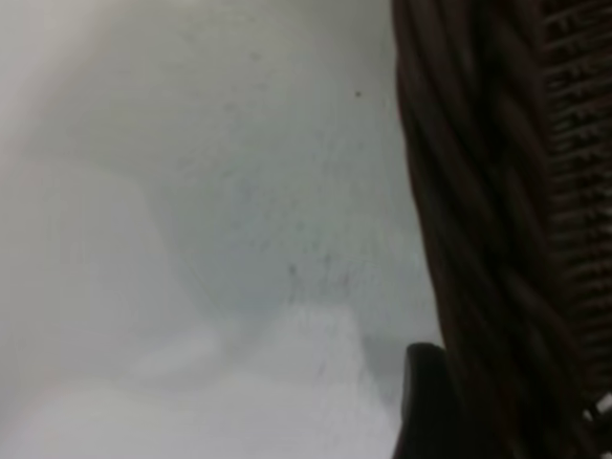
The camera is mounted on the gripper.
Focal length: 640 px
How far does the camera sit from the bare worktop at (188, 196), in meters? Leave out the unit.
0.175
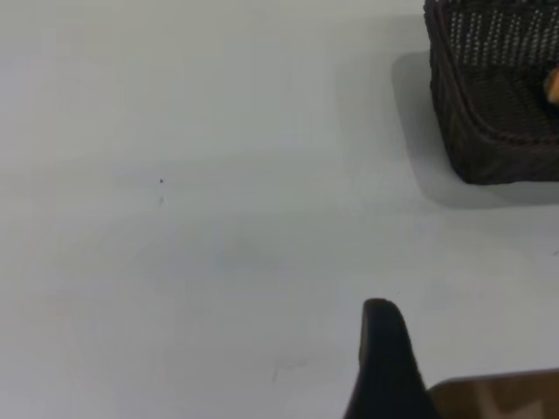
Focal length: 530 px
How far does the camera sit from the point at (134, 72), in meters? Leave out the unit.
0.560
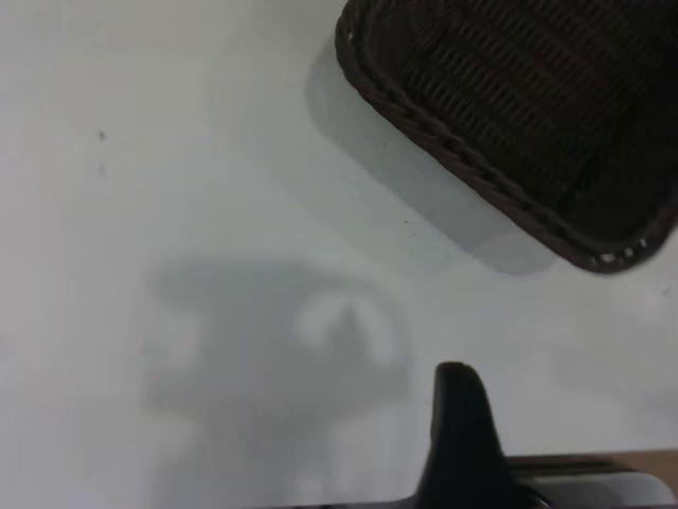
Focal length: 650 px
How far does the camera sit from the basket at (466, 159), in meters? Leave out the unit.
0.318
